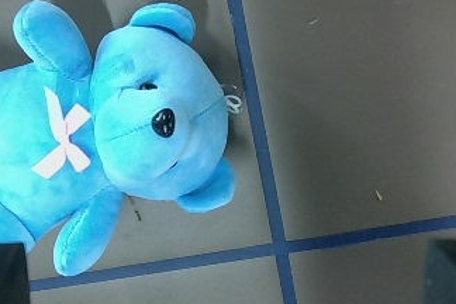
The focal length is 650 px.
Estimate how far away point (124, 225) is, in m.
0.48
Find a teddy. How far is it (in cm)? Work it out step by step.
Location: (71, 134)
Opposite edges: (18, 11), (109, 239)
Size in the image = sqrt((109 - 18)^2 + (239 - 11)^2) = 245 px
Actual size ≈ 16.0 cm
Distance = focal length * actual size / size in the image = 650 * 16.0 / 245 = 42.4 cm
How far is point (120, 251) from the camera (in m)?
0.49
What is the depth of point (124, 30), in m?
0.42
